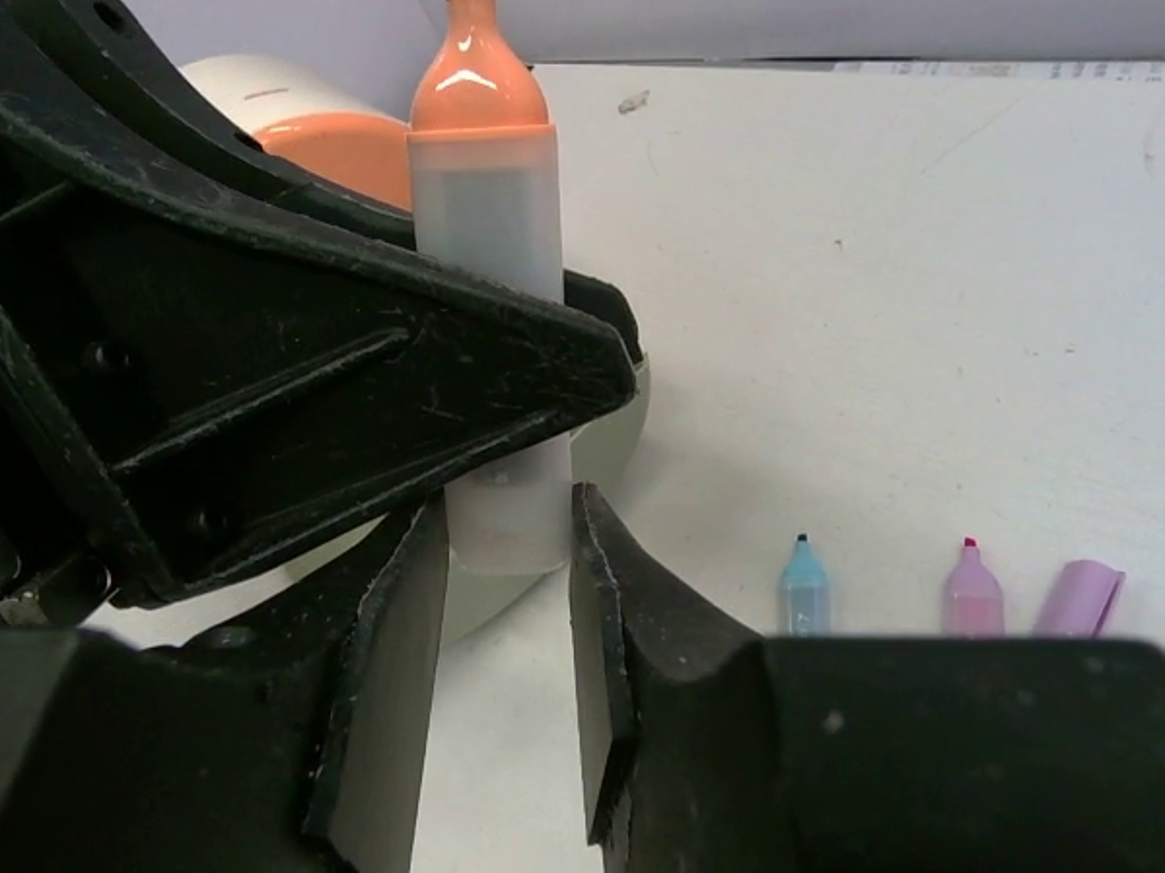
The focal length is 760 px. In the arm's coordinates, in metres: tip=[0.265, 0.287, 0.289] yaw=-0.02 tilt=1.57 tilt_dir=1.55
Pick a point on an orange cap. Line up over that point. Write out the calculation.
Orange cap: at (475, 86)
Spot straight below the gripper: (511, 502)
Gap right in the picture ~ 0.024 m, after correcting for the viewing angle (in raw pixels, the point is left of the landing spot)
Gap up in the picture ~ 0.026 m
Picture right, in the arm's axes = (cos(yaw), sin(yaw)) = (cos(-0.02), sin(-0.02)) = (1.000, -0.020)
Picture up, in the arm's axes = (-sin(yaw), cos(yaw)) = (0.020, 1.000)
Move = gap right * picture right + gap up * picture up = 0.024 * (1.000, -0.020) + 0.026 * (0.020, 1.000) = (0.025, 0.026) m
Target = tip + move = (0.265, 0.287) + (0.025, 0.026) = (0.290, 0.313) m
Length of the move = sqrt(0.025**2 + 0.026**2) = 0.036 m
Lined up before the move (within 0.02 m)? 0.036 >= 0.02, so no
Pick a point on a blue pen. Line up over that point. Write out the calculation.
Blue pen: at (804, 580)
Spot straight below the gripper: (511, 502)
Gap right in the picture ~ 0.035 m
Gap up in the picture ~ 0.094 m, after correcting for the viewing angle (in raw pixels, the point is below the landing spot)
Picture right, in the arm's axes = (cos(yaw), sin(yaw)) = (cos(-0.02), sin(-0.02)) = (1.000, -0.020)
Picture up, in the arm's axes = (-sin(yaw), cos(yaw)) = (0.020, 1.000)
Move = gap right * picture right + gap up * picture up = 0.035 * (1.000, -0.020) + 0.094 * (0.020, 1.000) = (0.037, 0.093) m
Target = tip + move = (0.265, 0.287) + (0.037, 0.093) = (0.302, 0.380) m
Length of the move = sqrt(0.037**2 + 0.093**2) = 0.100 m
Lined up before the move (within 0.02 m)? 0.100 >= 0.02, so no
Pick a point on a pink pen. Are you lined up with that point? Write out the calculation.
Pink pen: at (973, 590)
Spot straight below the gripper: (511, 502)
Gap right in the picture ~ 0.107 m
Gap up in the picture ~ 0.074 m, after correcting for the viewing angle (in raw pixels, the point is below the landing spot)
Picture right, in the arm's axes = (cos(yaw), sin(yaw)) = (cos(-0.02), sin(-0.02)) = (1.000, -0.020)
Picture up, in the arm's axes = (-sin(yaw), cos(yaw)) = (0.020, 1.000)
Move = gap right * picture right + gap up * picture up = 0.107 * (1.000, -0.020) + 0.074 * (0.020, 1.000) = (0.108, 0.072) m
Target = tip + move = (0.265, 0.287) + (0.108, 0.072) = (0.373, 0.359) m
Length of the move = sqrt(0.108**2 + 0.072**2) = 0.130 m
Lined up (within 0.02 m)? 0.130 >= 0.02, so no
